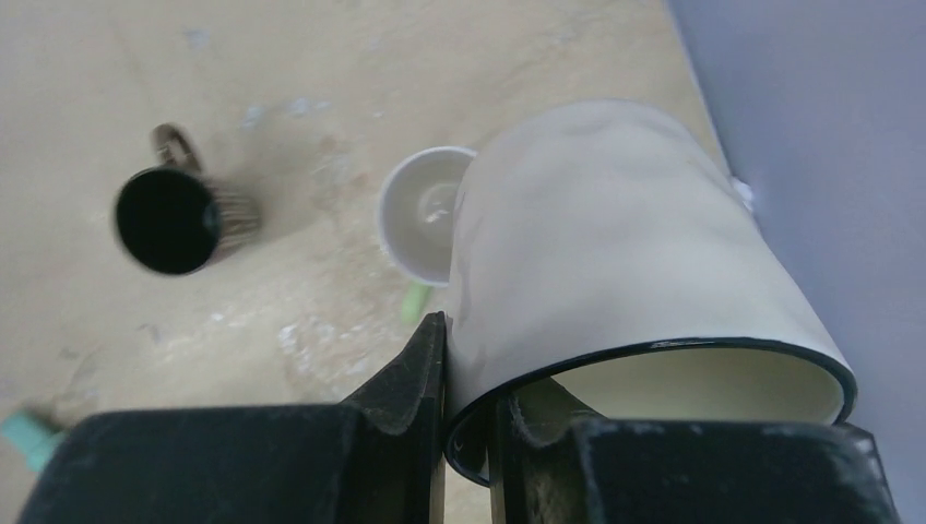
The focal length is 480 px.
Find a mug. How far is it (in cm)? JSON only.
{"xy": [188, 218], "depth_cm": 34.2}
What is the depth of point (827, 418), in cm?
10.9
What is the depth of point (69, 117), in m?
0.357
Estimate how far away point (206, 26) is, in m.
0.351
